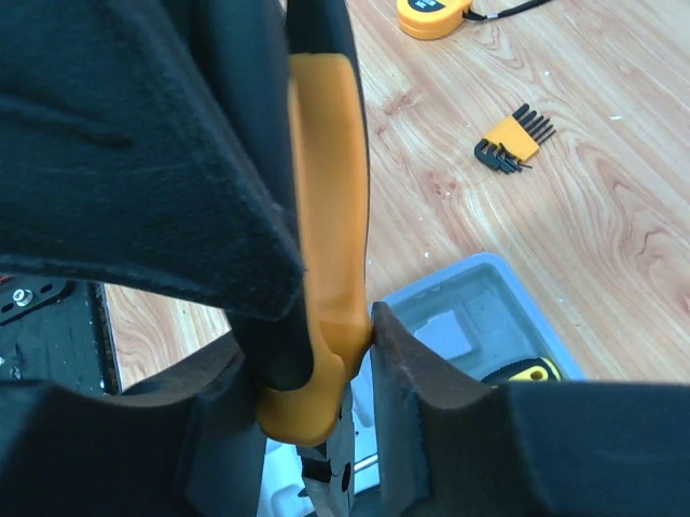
Estimate the camera's range to the spot at pixel (290, 400). (in cm) Leave out the unit.
=> 10
Camera distance of the spot at pixel (584, 336) (cm)? Leave out the unit.
=> 25
What is the distance between the camera and the spot at pixel (215, 437) (cm)? Leave out the unit.
=> 7
How much distance separates the camera from the spot at pixel (316, 359) (cm)? Leave out the unit.
=> 10
Where along the depth axis is the spot at pixel (441, 121), counting from the camera (cm)? Leave out the unit.
=> 33
Give the depth of the spot at pixel (309, 136) relative to the camera. (in cm) Leave out the unit.
=> 10
Estimate how far from the lens the spot at pixel (573, 319) is. (in cm) Leave out the unit.
=> 26
